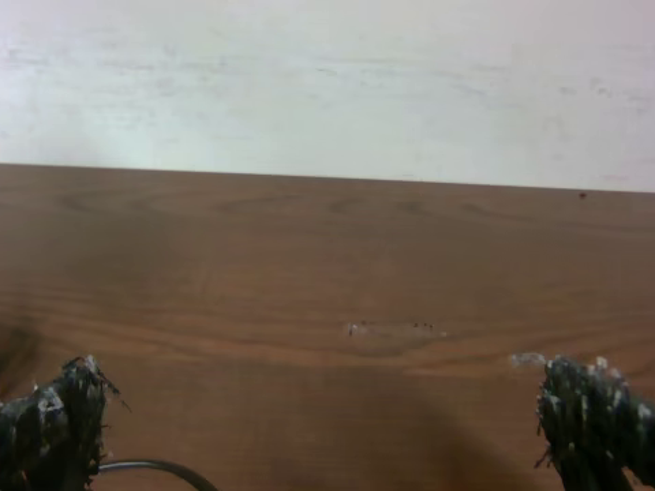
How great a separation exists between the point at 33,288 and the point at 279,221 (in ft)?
0.815

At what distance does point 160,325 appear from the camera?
351mm

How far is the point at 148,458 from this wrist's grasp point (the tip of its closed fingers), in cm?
21.0

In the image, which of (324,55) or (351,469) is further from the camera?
(324,55)

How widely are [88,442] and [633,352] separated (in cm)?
39.3

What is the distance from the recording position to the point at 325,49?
532 millimetres

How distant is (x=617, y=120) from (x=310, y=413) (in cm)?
54.3

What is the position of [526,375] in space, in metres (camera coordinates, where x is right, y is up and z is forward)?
(0.144, -0.094, 0.325)

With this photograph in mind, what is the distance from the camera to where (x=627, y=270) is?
0.452m

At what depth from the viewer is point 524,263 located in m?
0.456

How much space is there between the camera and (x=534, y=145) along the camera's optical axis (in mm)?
588

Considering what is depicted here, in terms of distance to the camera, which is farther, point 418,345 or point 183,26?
point 183,26

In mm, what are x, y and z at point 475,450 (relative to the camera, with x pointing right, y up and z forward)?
(90, -125, 272)

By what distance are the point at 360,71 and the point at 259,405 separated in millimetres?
417

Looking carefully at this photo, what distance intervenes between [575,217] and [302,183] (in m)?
0.343

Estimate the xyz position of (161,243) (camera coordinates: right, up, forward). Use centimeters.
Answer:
(-17.3, 0.2, 45.5)

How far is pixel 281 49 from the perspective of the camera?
0.533m

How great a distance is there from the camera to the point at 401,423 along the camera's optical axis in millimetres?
285

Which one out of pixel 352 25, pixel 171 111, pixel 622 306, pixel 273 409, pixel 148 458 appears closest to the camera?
pixel 148 458

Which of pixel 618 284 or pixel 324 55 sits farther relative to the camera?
pixel 324 55

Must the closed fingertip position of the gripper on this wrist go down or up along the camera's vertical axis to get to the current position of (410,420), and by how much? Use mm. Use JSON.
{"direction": "down", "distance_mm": 79}

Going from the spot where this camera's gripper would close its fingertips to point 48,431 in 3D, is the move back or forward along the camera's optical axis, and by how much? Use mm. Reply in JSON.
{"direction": "back", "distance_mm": 19}

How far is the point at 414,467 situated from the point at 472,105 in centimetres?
45.1

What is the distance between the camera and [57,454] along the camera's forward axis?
0.081 metres

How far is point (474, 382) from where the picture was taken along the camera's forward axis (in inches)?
12.50

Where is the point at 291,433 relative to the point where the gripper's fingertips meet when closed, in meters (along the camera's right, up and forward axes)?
(-0.019, -0.082, 0.180)

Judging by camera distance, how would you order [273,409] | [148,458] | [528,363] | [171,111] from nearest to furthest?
[148,458], [273,409], [528,363], [171,111]
